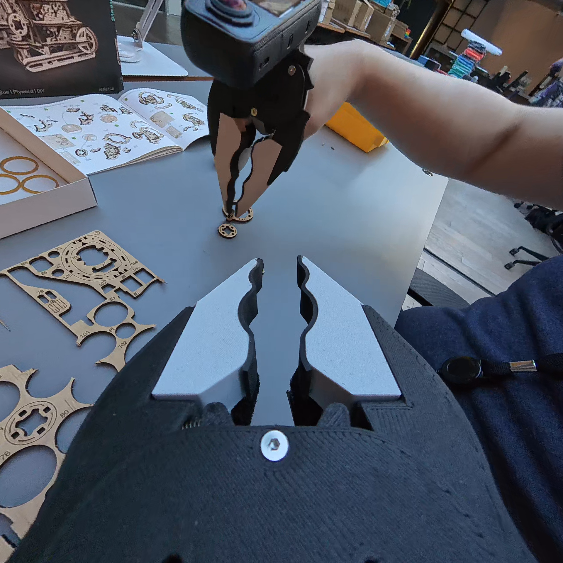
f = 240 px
How far does the spot at pixel <236, 102> sit from the spot at pixel <1, 163>? In inches, please. A rough figure will do. Reply in plain English.
approx 10 inches
How far does the spot at pixel <442, 116> sit from the spot at pixel <208, 9>? In inches, please. A rough figure will do. Reply in plain English.
approx 10 inches
How far does the spot at pixel <299, 84> sit from the spot at pixel <224, 96>? In inches, please. A rough figure will do. Reply in plain English.
approx 3 inches
In this picture, how far from the camera is the spot at pixel <208, 9>? In inches, please. A rough figure will do. Reply in plain English.
4 inches.
Looking at this photo, would you say the spot at pixel <179, 237> is nearer to the camera than the spot at pixel <236, 102>? Answer yes or no.
No.
Is the spot at pixel <442, 116> nearer the camera than the spot at pixel <224, 96>, or is it the reverse? Reply in plain English.
That's the spot at pixel <224, 96>.
